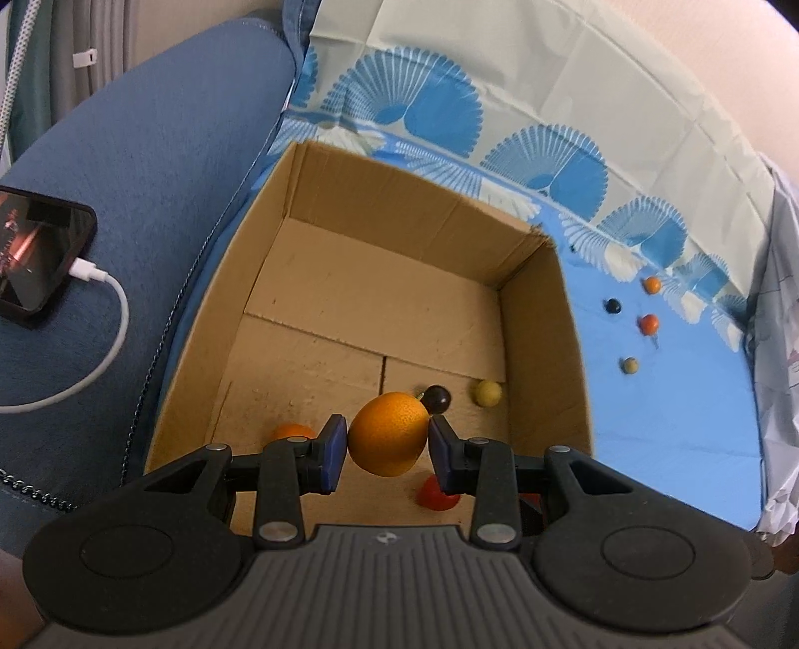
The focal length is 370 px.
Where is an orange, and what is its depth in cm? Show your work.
Pixel: (387, 438)
Edges: (366, 470), (412, 396)
Span in pixels = √((412 - 366)² + (470 - 396)²) = 87 px
Physical span ≈ 3.4 cm
Depth = focal length × physical span / span in pixels = 370 × 3.4 / 87 = 14.5 cm
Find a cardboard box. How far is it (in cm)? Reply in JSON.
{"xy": [362, 280], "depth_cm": 36.8}
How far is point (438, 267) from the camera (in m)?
0.415
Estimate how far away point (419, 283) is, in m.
0.394
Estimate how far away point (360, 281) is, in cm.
36.6
